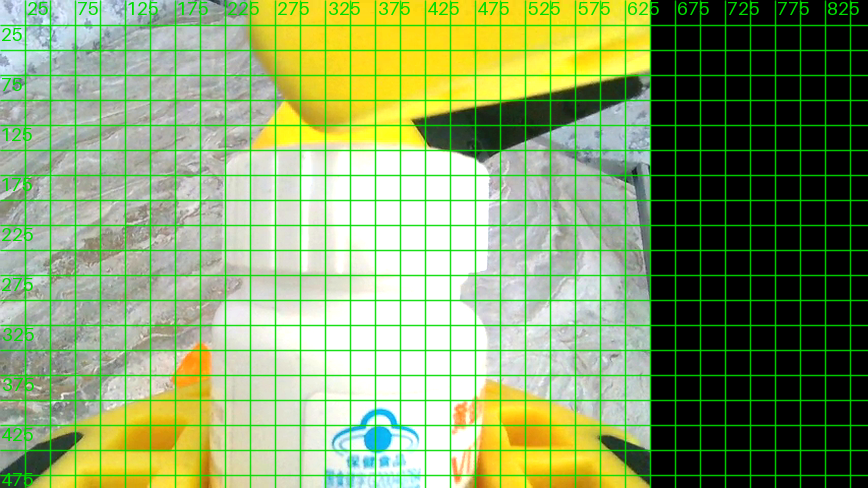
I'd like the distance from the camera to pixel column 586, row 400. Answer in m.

0.34

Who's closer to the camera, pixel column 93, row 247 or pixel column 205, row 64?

pixel column 93, row 247

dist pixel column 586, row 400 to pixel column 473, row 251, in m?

0.37

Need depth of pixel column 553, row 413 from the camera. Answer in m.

0.06

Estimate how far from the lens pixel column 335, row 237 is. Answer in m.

0.05

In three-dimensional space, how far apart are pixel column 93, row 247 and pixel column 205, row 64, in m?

0.31

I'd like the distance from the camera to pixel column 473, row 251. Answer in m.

0.05

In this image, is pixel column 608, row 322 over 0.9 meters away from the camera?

No

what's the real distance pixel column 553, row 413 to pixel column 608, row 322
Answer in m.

0.41

